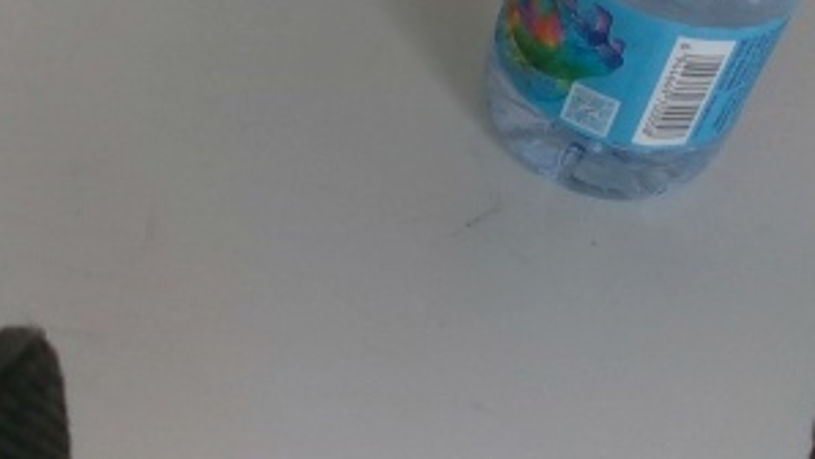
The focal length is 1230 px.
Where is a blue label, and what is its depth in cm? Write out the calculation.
Position in the image: (635, 77)
Endpoints: (501, 10), (745, 100)
Size in the image = sqrt((745 - 501)^2 + (100 - 10)^2) = 260 px
Actual size ≈ 6.0 cm
Depth = focal length * actual size / size in the image = 1230 * 6.0 / 260 = 28.4 cm
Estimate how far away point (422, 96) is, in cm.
32.3
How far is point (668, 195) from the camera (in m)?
0.314
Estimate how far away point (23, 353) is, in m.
0.107
